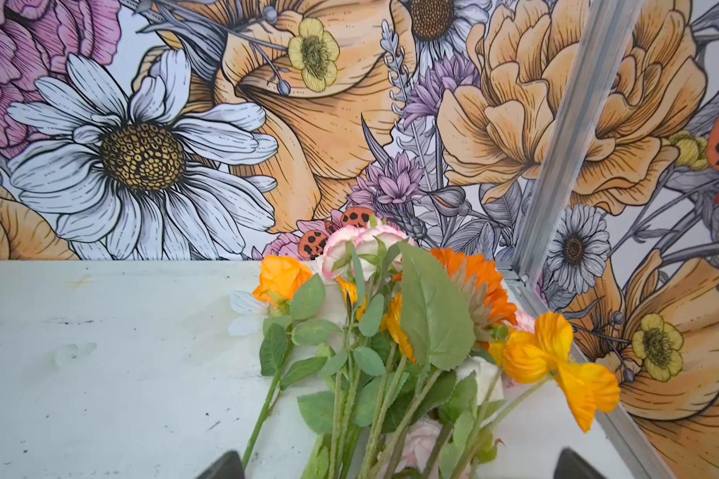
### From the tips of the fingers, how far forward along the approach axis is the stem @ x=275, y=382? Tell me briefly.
160 mm along the approach axis.

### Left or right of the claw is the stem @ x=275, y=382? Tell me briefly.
Easy: left.

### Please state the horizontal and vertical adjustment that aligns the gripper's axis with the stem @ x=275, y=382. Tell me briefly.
Move the gripper 118 mm left and 119 mm down.

